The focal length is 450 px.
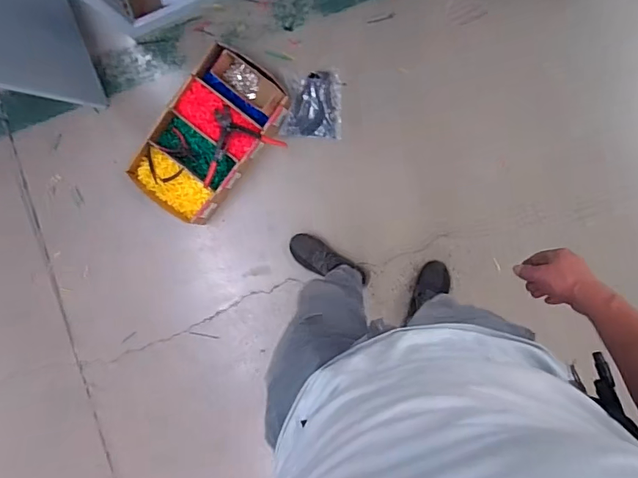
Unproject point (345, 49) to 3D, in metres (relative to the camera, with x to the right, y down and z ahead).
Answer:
(0.083, -0.595, 1.423)

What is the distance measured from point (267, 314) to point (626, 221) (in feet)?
3.687

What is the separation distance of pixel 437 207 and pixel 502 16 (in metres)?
0.606

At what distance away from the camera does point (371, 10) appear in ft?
4.678

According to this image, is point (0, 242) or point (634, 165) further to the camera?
point (0, 242)

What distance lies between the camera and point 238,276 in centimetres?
150.4

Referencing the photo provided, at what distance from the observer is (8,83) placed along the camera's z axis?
1.341 m

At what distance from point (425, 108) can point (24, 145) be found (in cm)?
134.4

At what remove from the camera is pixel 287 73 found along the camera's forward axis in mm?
1427

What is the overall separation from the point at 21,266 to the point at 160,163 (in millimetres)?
643

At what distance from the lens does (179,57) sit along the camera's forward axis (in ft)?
4.805

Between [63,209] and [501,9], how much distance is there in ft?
5.212

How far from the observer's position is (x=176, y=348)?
5.066 feet

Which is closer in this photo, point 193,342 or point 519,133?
point 519,133

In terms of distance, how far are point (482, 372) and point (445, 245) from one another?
42.73 inches

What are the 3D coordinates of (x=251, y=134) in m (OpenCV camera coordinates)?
(-0.207, -0.320, 1.374)

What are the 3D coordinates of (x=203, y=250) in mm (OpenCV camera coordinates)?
(-384, 38, 1476)

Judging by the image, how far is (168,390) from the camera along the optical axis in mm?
1587

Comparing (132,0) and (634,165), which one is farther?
(132,0)

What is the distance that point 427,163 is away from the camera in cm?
144.5

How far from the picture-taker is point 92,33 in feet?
4.720
